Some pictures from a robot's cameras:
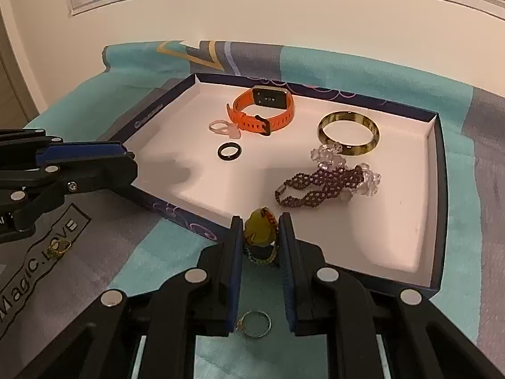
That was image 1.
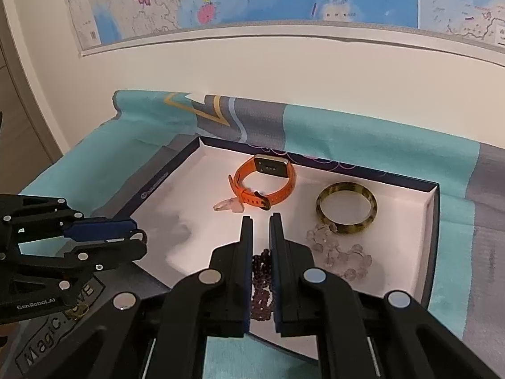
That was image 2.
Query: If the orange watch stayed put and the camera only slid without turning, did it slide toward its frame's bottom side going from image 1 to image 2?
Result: no
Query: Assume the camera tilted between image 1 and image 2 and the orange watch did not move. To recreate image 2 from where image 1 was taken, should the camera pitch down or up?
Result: up
